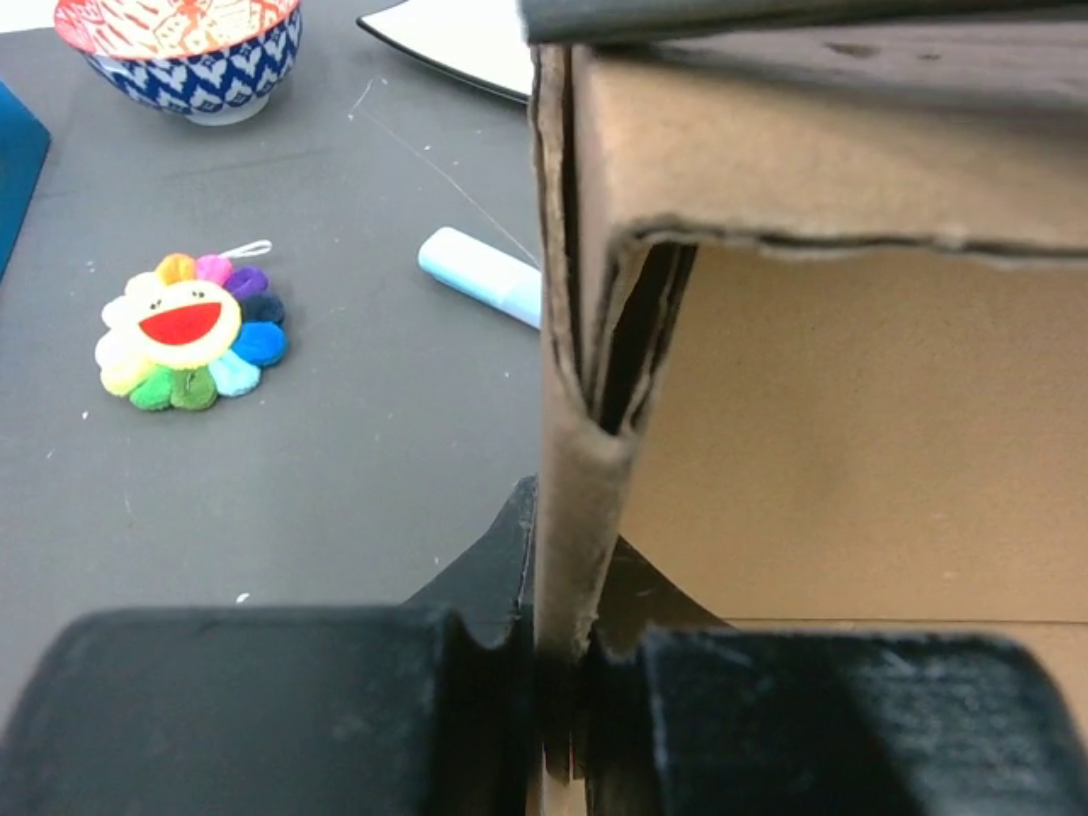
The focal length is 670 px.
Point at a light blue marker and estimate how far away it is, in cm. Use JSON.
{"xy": [454, 259], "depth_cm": 27.9}
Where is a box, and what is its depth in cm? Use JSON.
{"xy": [821, 373], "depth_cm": 14.7}
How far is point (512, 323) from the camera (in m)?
0.281
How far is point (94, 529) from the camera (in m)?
0.227
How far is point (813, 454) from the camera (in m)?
0.162
